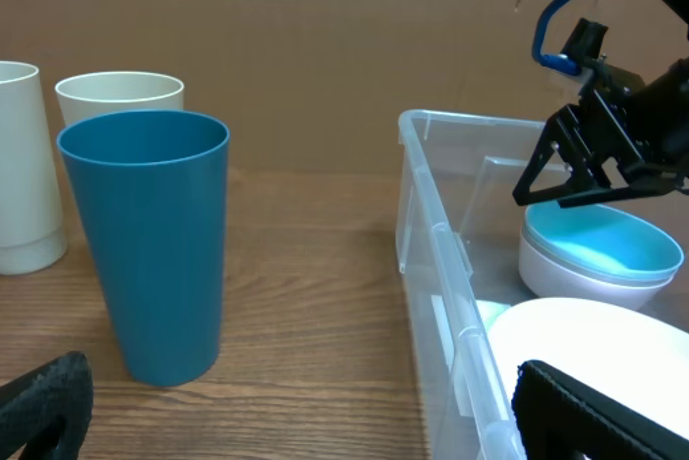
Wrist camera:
Question: Give the horizontal offset in the image from the fingertips to the light blue bowl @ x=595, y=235. In centimetres, please. Just the number. Use signs: + is right.
Answer: +27

Question: How far to go forward till I'm level with the container @ x=459, y=216, in centimetres? Just the number.
Answer: 34

Question: Does the container @ x=459, y=216 appear on the right-hand side relative to the gripper? (yes/no)
Answer: Yes.

Question: Give the along-axis distance from the fingertip plane to the light blue bowl. In centimetres, please. Just the number.
Answer: 29

